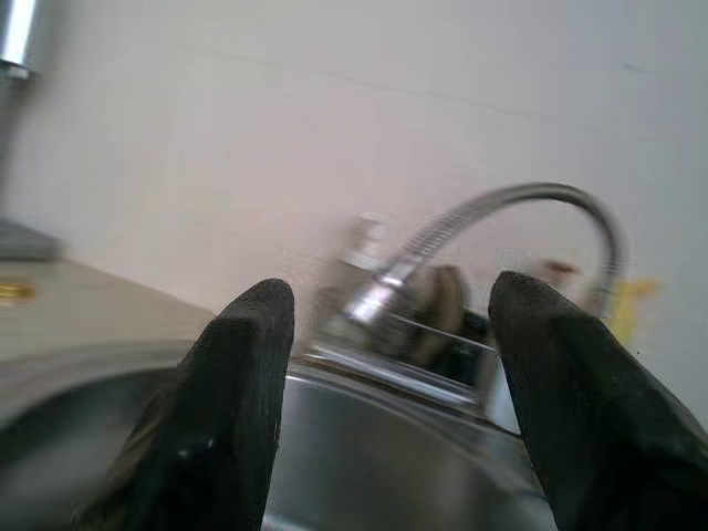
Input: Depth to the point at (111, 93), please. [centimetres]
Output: From the lens, the point at (111, 93) is about 79.6 cm away.
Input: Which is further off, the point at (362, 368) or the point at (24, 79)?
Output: Between the point at (362, 368) and the point at (24, 79), the object deeper in the scene is the point at (24, 79).
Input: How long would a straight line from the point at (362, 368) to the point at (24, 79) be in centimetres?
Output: The real-world distance between the point at (362, 368) and the point at (24, 79) is approximately 74.5 cm.
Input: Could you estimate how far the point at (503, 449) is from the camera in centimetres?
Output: From the look of it, the point at (503, 449) is 45.2 cm from the camera.
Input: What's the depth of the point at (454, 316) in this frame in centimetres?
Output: From the look of it, the point at (454, 316) is 51.7 cm from the camera.
